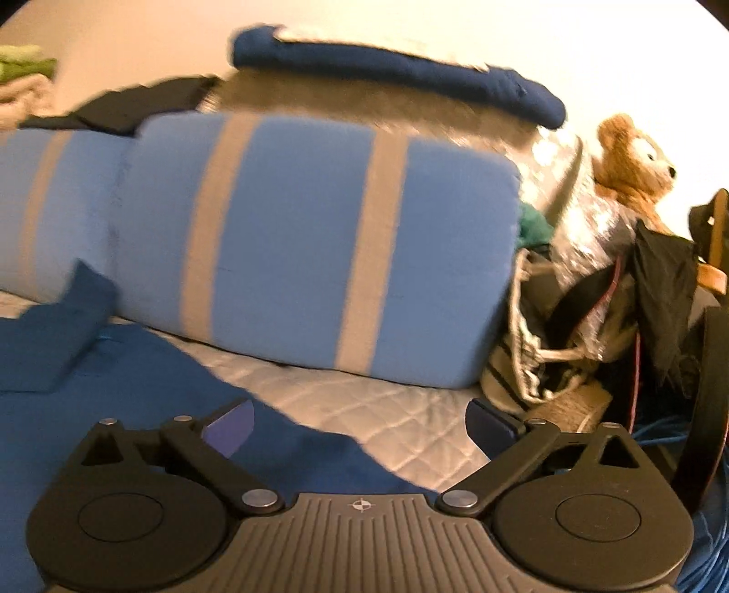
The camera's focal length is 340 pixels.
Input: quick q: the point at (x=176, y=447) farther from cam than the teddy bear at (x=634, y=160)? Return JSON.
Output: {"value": false}
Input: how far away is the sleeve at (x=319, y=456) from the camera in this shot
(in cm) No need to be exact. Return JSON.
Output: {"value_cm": 29}
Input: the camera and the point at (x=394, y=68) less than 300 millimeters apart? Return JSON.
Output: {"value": false}
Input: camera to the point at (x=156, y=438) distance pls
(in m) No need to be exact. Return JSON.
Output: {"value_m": 0.08}
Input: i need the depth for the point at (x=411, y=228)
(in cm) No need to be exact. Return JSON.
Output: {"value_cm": 40}
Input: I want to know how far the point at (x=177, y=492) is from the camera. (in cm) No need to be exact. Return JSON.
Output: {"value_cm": 5}
